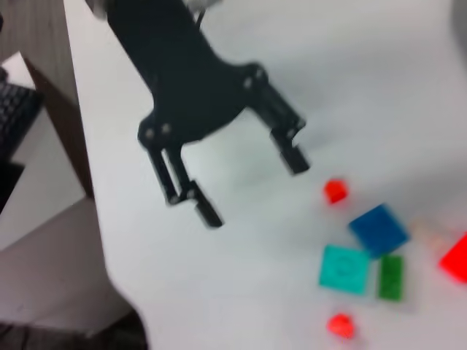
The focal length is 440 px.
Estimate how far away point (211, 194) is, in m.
0.384
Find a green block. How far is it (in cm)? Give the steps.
Position in the image: (391, 270)
Opposite edges: (390, 299), (391, 255)
Size in the image = sqrt((391 - 390)^2 + (299 - 255)^2) = 44 px
Physical size ≈ 3.0 cm
Depth = focal length * physical size / size in the image = 440 * 3.0 / 44 = 30.0 cm
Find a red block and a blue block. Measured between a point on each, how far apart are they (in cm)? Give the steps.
Red block: at (336, 187), depth ≈ 34.2 cm
Blue block: at (381, 235), depth ≈ 32.2 cm
Difference in the image plane ≈ 4.4 cm
Depth difference = 34.2 - 32.2 = 2.0 cm
Total distance = sqrt(difference in the image plane^2 + depth difference^2) = sqrt(4.4^2 + 2.0^2) = 4.8 cm
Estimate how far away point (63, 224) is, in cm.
67.7
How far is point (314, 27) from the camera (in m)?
0.433
